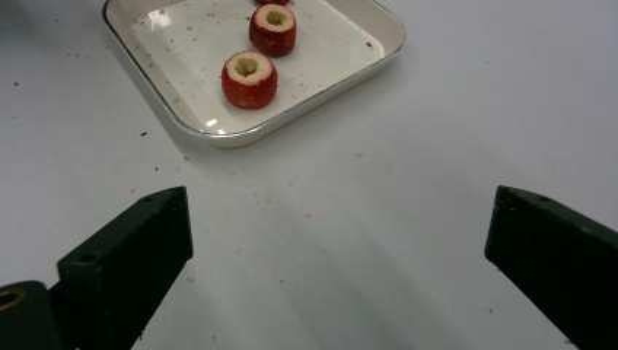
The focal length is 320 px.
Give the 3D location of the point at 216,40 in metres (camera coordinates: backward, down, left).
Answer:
(-0.206, -0.089, 0.060)

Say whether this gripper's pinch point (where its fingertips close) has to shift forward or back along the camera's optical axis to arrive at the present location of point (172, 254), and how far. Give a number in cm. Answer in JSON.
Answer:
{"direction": "back", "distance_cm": 3.2}

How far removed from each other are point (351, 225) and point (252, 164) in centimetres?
5.8

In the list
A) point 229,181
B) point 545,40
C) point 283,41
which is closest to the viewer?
point 229,181

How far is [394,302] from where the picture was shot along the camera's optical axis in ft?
0.43

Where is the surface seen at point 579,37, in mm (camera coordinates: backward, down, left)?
(-229, -101, -198)

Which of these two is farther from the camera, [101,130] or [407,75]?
[407,75]

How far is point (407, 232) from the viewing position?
0.15 meters

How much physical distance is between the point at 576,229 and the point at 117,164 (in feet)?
0.59

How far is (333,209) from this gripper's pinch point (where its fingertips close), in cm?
3.9

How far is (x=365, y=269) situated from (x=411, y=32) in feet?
0.57

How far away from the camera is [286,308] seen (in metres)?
0.13

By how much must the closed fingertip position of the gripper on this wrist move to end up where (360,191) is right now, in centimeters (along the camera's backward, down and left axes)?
(-4.4, 0.0, -1.7)

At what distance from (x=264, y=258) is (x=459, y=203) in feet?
0.32

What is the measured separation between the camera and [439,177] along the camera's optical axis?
162 millimetres

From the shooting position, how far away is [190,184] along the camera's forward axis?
154mm

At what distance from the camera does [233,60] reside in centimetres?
16.8

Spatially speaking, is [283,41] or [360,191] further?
[283,41]

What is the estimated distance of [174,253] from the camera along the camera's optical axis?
0.266ft

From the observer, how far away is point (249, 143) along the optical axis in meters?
0.17

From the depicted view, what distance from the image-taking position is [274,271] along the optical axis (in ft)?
0.44

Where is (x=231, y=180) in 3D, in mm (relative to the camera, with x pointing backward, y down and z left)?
(-157, 2, 38)

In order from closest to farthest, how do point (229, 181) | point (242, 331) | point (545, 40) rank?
point (242, 331)
point (229, 181)
point (545, 40)

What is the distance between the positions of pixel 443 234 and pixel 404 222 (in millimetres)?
19

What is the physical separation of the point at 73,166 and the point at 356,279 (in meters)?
0.15

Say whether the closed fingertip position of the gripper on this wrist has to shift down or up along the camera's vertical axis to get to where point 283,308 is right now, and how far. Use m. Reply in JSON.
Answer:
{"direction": "down", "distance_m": 0.045}
